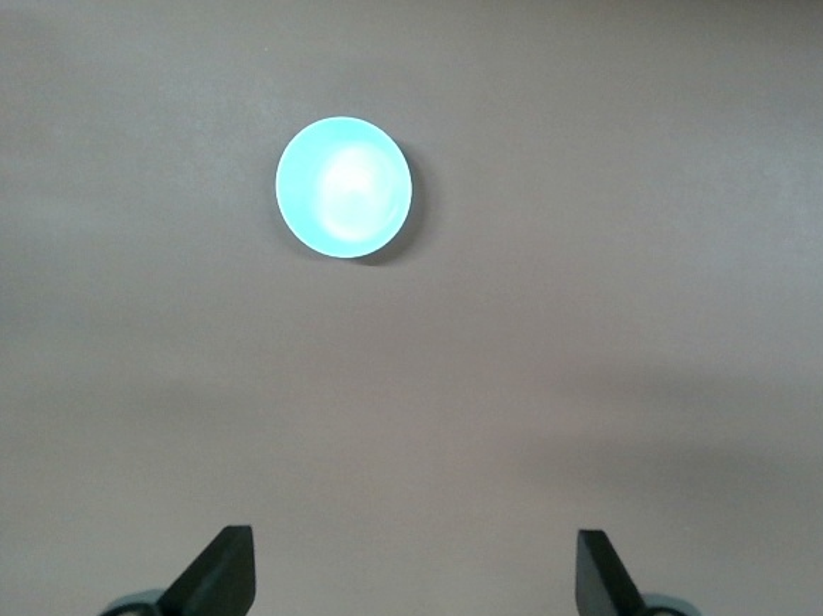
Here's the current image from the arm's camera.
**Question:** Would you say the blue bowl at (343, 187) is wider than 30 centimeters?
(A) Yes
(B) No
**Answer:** B

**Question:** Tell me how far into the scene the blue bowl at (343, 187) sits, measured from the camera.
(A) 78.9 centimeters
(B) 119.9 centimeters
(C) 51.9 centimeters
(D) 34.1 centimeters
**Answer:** C

